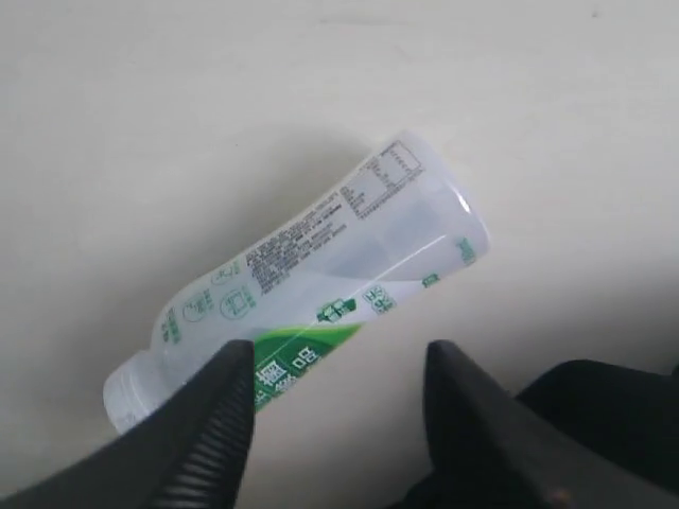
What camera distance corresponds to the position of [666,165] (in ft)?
0.821

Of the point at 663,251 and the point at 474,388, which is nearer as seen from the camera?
the point at 474,388

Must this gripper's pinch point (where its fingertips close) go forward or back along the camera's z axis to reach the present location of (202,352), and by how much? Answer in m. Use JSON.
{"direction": "forward", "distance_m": 0.086}

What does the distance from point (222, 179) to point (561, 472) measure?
0.746 ft

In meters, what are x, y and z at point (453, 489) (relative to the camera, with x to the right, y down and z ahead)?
(0.017, 0.038, 0.079)

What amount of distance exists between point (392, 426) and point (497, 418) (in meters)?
0.192

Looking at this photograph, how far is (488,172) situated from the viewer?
25.7cm

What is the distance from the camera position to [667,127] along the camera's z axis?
250mm

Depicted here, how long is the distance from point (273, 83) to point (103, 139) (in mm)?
94

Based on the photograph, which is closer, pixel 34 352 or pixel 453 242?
pixel 453 242

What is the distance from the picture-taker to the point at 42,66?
10.95 inches

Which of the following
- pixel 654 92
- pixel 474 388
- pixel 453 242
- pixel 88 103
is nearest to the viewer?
pixel 474 388

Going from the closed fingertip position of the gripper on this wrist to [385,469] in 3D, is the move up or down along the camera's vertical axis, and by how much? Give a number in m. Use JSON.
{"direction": "down", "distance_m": 0.084}

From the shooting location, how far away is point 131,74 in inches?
10.78

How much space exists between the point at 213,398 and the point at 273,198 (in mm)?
185

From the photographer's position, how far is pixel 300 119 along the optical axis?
266mm

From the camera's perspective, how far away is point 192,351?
0.680 feet

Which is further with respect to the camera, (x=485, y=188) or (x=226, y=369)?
(x=485, y=188)

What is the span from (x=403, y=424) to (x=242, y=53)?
205 mm

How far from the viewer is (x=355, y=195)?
0.207 metres

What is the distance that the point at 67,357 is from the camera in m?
0.279

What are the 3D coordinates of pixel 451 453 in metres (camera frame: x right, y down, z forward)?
(0.018, 0.034, 0.081)

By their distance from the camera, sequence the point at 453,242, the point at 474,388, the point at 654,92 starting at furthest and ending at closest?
the point at 654,92 > the point at 453,242 > the point at 474,388

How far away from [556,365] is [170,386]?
0.179 meters

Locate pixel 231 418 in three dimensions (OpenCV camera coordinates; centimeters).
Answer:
(-1.7, 2.9, 8.3)

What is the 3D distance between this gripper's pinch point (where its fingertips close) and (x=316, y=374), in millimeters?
152

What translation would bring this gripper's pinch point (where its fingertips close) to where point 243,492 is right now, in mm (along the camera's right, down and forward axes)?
(-17, 8, -35)
